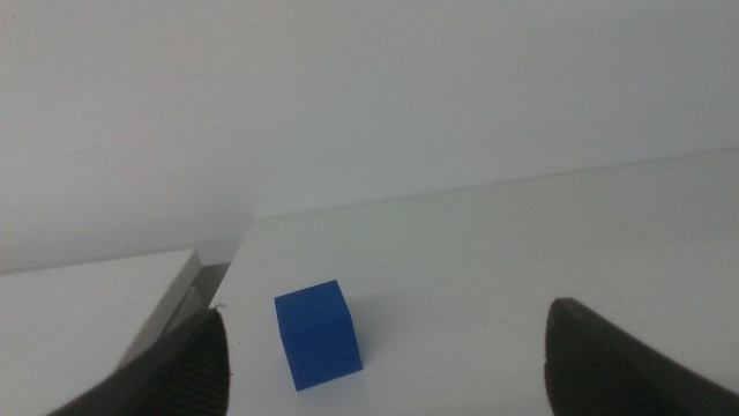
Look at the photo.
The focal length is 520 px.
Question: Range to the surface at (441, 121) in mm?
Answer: 603

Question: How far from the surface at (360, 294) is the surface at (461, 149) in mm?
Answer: 235

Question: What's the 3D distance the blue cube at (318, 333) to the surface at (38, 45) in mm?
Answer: 475

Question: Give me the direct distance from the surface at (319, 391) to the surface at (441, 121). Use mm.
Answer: 345

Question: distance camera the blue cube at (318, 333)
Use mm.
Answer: 358

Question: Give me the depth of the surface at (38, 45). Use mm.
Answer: 574

